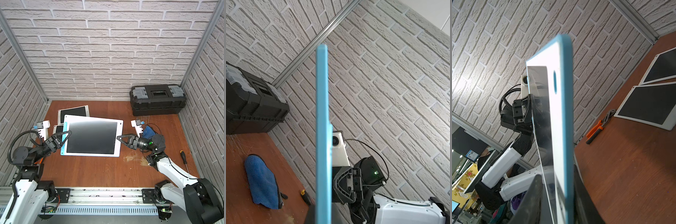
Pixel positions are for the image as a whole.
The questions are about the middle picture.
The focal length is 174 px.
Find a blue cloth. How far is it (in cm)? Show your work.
Position in the image: (262, 181)
Edge pixels: (255, 154), (269, 208)
Apparent span = sqrt((269 - 255)**2 + (208 - 154)**2) = 56 px
True span ~ 16.6 cm
Depth = focal length * true span / apparent span = 174 * 16.6 / 56 = 51.6 cm
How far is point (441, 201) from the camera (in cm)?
68.0
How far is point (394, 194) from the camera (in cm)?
72.4
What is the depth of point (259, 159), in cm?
59.6
